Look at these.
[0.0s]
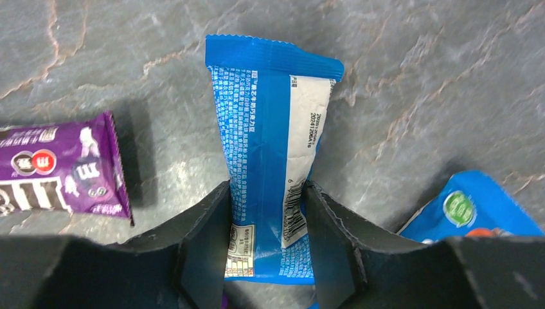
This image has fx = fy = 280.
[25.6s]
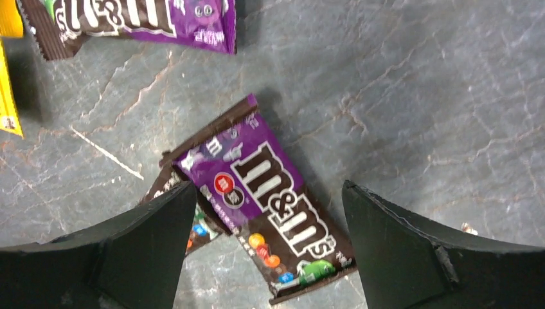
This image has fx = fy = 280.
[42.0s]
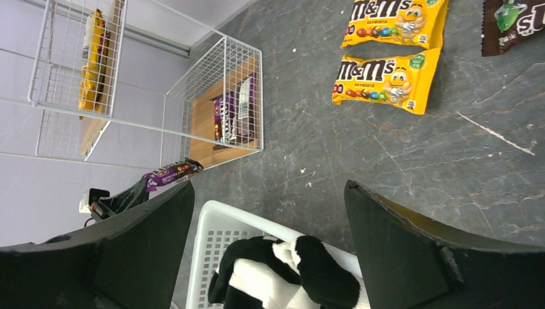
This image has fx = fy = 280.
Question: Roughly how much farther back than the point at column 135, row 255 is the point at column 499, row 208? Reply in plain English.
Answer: About 14.8 centimetres.

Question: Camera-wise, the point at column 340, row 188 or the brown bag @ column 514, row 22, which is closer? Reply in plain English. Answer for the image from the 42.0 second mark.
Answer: the brown bag @ column 514, row 22

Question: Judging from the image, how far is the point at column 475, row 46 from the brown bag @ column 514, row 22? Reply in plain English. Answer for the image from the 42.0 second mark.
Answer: ~4.1 centimetres

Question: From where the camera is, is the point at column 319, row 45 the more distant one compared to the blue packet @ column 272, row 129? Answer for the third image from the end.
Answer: yes

